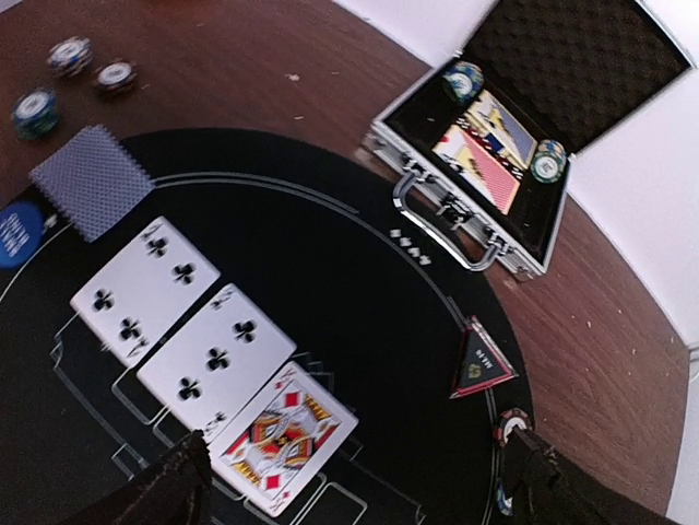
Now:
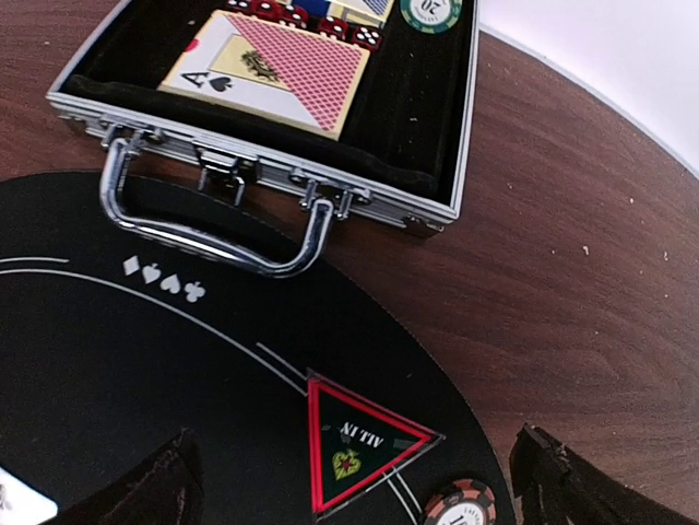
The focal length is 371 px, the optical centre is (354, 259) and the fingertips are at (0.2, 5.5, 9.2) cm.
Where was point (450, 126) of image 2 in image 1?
[546, 233]
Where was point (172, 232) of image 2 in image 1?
[431, 229]
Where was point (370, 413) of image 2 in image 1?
[491, 350]
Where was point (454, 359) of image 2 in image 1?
[523, 345]
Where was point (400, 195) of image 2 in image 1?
[525, 254]
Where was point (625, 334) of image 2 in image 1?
[601, 379]
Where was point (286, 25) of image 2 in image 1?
[484, 150]
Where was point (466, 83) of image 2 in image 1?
[557, 216]
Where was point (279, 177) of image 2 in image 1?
[474, 225]
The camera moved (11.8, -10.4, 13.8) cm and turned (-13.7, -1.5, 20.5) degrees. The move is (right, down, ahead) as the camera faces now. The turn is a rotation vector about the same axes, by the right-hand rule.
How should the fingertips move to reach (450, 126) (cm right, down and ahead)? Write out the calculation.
In image 1: (546, 233)
Lens distortion: too large to triangulate
Estimated depth ≈ 17.4 cm
Right of the camera ≈ 4.8 cm
Down from the camera ≈ -6.7 cm
From the fingertips = (right, down, depth) − fingertips = (4.8, -6.7, 17.4) − (0.2, 5.5, 9.2) = (4.6, -12.2, 8.2) cm
Between the fingers? no
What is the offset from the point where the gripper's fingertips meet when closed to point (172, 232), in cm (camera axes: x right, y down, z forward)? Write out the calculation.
In image 1: (431, 229)
Lens distortion: too large to triangulate
Estimated depth ≈ 14.2 cm
Right of the camera ≈ -7.6 cm
Down from the camera ≈ -1.1 cm
From the fingertips = (right, down, depth) − fingertips = (-7.6, -1.1, 14.2) − (0.2, 5.5, 9.2) = (-7.8, -6.6, 5.0) cm
Between the fingers? no
